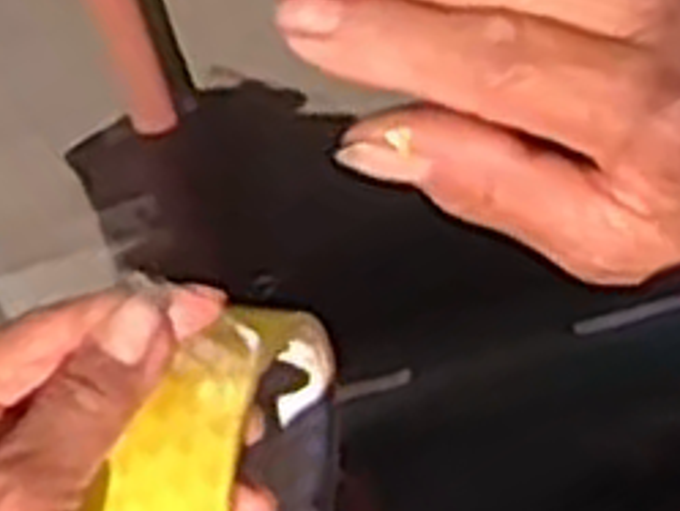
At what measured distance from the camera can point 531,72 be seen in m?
0.34

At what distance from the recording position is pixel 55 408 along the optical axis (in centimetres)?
43.8

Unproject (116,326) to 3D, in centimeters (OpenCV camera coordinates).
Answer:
(-5.5, 1.7, 45.5)

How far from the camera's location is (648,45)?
34.4cm

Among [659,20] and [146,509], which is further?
[146,509]

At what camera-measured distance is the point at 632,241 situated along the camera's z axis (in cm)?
37.3

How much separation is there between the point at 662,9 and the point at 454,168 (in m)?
0.05

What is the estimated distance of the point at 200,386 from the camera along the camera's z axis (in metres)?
0.46

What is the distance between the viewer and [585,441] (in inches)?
27.36

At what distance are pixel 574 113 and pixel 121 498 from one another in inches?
6.86

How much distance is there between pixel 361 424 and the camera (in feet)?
2.30

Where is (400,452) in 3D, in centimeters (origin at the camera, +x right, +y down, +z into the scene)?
(2.3, 7.6, 70.1)

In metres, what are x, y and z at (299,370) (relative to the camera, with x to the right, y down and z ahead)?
(-0.011, 0.033, 0.520)

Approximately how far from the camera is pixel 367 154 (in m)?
0.36

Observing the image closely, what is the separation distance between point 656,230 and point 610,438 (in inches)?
13.19

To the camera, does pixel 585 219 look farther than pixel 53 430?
No

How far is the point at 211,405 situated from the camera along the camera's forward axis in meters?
0.46

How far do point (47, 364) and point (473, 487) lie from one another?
0.28 metres

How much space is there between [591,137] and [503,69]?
0.072 ft
